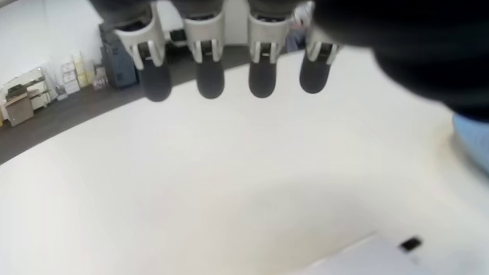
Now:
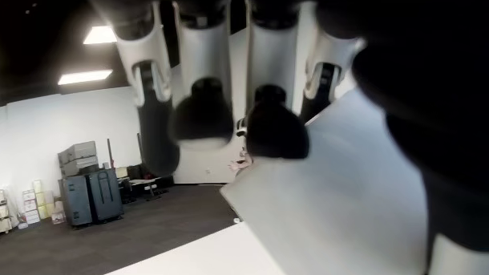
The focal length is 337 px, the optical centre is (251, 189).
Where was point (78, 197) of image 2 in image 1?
[121, 60]
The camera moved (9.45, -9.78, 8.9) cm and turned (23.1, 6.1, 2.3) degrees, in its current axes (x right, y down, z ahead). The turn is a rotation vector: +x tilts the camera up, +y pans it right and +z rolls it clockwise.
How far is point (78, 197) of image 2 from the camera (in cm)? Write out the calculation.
Same point in image 1: (121, 60)
Lens distortion: too large to triangulate
Depth by eye ≈ 411.0 cm
